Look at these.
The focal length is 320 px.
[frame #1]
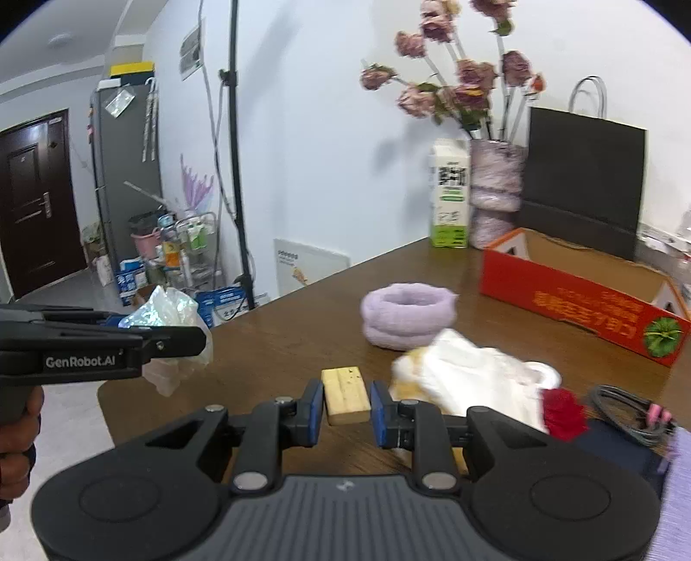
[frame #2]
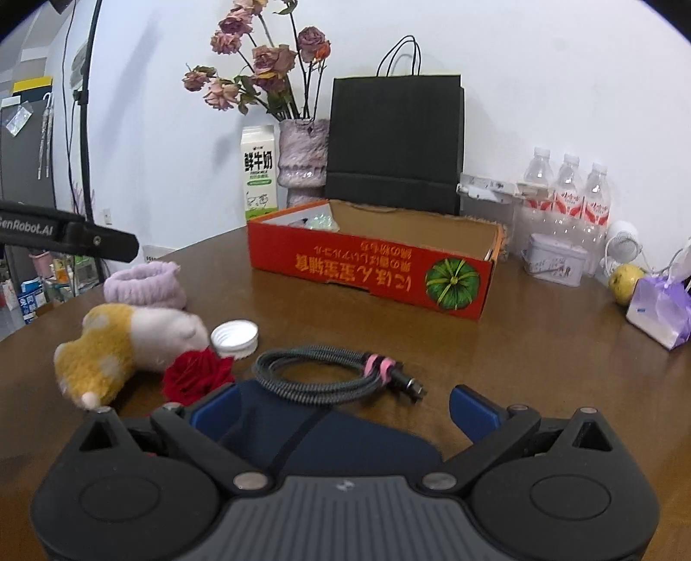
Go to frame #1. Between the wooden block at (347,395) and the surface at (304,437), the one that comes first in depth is the surface at (304,437).
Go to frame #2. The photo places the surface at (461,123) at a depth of 446 millimeters.
